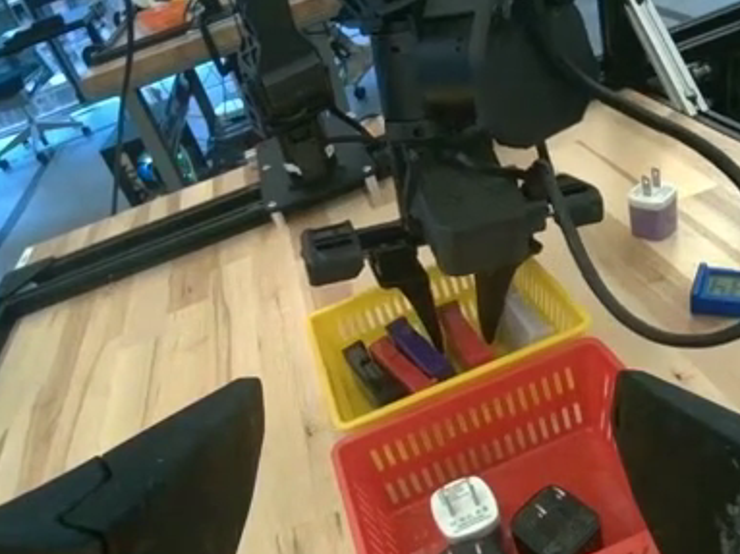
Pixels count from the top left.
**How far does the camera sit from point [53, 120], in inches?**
Its depth is about 182.4 inches.

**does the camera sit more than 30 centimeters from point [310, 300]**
yes

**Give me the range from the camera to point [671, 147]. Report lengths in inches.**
Roughly 22.3 inches from the viewpoint.

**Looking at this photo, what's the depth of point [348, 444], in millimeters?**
Looks like 322 millimeters.

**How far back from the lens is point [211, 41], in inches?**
The depth is 65.1 inches.

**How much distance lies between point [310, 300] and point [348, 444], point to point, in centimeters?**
23.8 centimeters or so.

